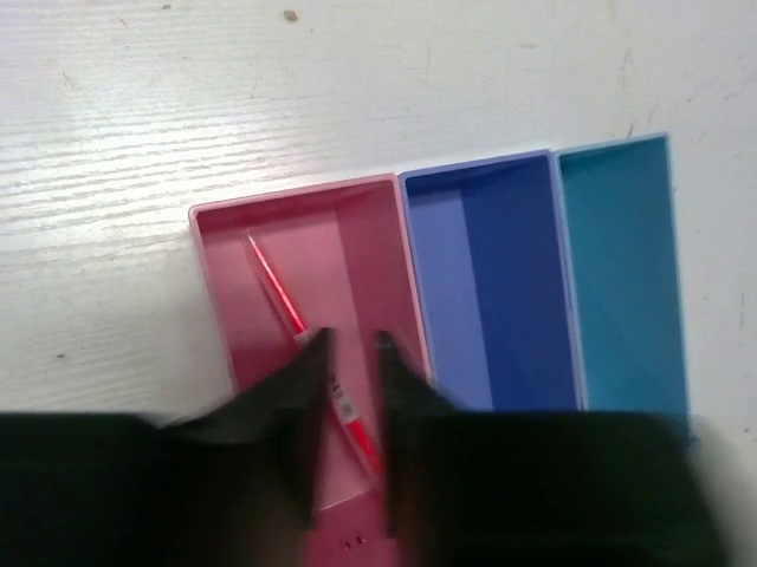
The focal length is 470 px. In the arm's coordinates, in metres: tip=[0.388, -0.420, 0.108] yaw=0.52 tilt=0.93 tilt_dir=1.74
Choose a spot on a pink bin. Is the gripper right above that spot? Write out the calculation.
Pink bin: at (332, 239)
Where the gripper would land: (285, 316)
Gap right in the image ≈ 0.023 m
Gap up in the image ≈ 0.039 m
Image right, in the arm's axes = (cos(yaw), sin(yaw)) = (cos(0.52), sin(0.52)) = (0.868, 0.497)
Image up, in the arm's axes = (-sin(yaw), cos(yaw)) = (-0.497, 0.868)
Move = gap right × image right + gap up × image up = 0.023 × (0.868, 0.497) + 0.039 × (-0.497, 0.868) = (0.001, 0.045) m
New position = tip + move = (0.388, -0.420) + (0.001, 0.045) = (0.389, -0.375) m
Length of the move = √(0.001² + 0.045²) = 0.045 m
Lined up (within 0.02 m)? 0.045 ≥ 0.02, so no
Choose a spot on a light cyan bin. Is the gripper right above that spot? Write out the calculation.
Light cyan bin: at (616, 183)
Where the gripper would land: (285, 316)
Gap right in the image ≈ 0.171 m
Gap up in the image ≈ 0.071 m
Image right, in the arm's axes = (cos(yaw), sin(yaw)) = (cos(0.52), sin(0.52)) = (0.868, 0.497)
Image up, in the arm's axes = (-sin(yaw), cos(yaw)) = (-0.497, 0.868)
Move = gap right × image right + gap up × image up = 0.171 × (0.868, 0.497) + 0.071 × (-0.497, 0.868) = (0.113, 0.147) m
New position = tip + move = (0.388, -0.420) + (0.113, 0.147) = (0.501, -0.273) m
Length of the move = √(0.113² + 0.147²) = 0.185 m
Lined up (within 0.02 m)? 0.185 ≥ 0.02, so no
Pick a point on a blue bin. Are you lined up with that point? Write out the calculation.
Blue bin: at (481, 219)
Where the gripper would land: (285, 316)
Gap right in the image ≈ 0.101 m
Gap up in the image ≈ 0.051 m
Image right, in the arm's axes = (cos(yaw), sin(yaw)) = (cos(0.52), sin(0.52)) = (0.868, 0.497)
Image up, in the arm's axes = (-sin(yaw), cos(yaw)) = (-0.497, 0.868)
Move = gap right × image right + gap up × image up = 0.101 × (0.868, 0.497) + 0.051 × (-0.497, 0.868) = (0.062, 0.094) m
New position = tip + move = (0.388, -0.420) + (0.062, 0.094) = (0.450, -0.326) m
Length of the move = √(0.062² + 0.094²) = 0.113 m
Lined up (within 0.02 m)? 0.113 ≥ 0.02, so no
